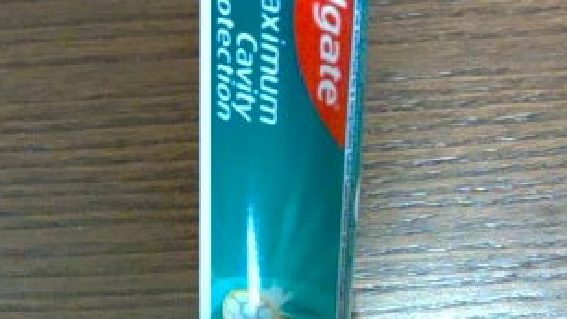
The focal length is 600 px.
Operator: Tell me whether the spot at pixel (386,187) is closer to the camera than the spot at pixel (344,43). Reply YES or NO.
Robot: NO
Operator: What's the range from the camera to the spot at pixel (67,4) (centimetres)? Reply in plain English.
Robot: That's 8.8cm.
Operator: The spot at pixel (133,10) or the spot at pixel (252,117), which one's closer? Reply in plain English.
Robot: The spot at pixel (252,117) is in front.
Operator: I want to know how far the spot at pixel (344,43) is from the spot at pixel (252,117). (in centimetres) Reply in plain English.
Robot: ~1.4cm
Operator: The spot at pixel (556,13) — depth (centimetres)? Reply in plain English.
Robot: Close to 9.3cm.
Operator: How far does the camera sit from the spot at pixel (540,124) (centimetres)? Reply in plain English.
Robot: 9.5cm or so.
